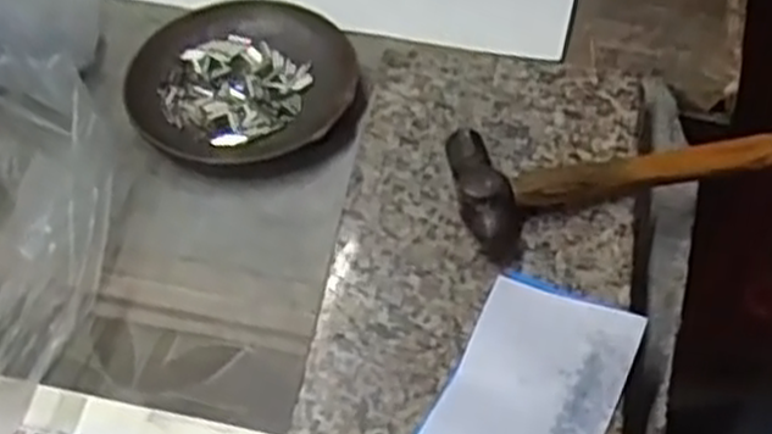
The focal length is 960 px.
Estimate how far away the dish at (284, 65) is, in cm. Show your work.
Edge pixels: (123, 82), (358, 82)
True span ≈ 12.4 cm
Span in pixels = 358 − 123 = 235 px
Depth = focal length × true span ÷ span in pixels = 960 × 12.4 ÷ 235 = 50.7 cm
